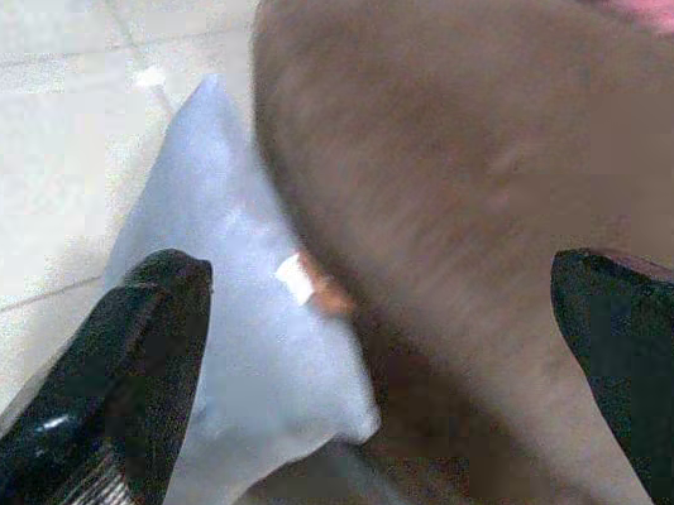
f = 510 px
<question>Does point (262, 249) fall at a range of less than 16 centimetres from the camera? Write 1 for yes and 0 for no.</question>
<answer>0</answer>
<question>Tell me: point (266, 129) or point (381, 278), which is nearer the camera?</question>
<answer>Point (381, 278)</answer>
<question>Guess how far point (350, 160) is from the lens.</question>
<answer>~34.1 centimetres</answer>
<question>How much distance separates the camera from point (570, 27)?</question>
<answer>~42.8 centimetres</answer>
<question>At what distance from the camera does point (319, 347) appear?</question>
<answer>~27.3 centimetres</answer>
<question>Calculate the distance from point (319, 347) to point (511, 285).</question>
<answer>~11.1 centimetres</answer>
